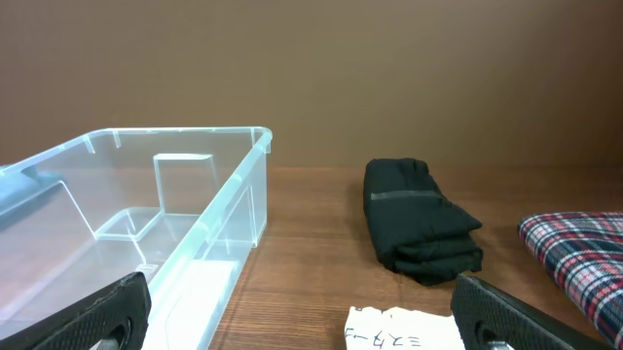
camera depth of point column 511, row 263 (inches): 14.2
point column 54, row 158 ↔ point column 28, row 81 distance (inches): 13.0
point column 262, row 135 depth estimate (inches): 15.7
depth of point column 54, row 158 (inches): 15.2
